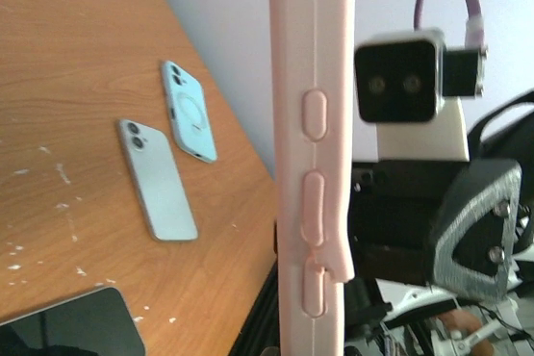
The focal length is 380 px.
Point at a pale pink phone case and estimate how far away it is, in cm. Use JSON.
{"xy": [311, 29], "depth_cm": 5.3}
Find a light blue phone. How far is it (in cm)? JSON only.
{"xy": [187, 108], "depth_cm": 53.8}
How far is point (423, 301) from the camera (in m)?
0.486
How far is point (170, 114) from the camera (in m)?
0.512
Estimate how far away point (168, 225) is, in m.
0.412
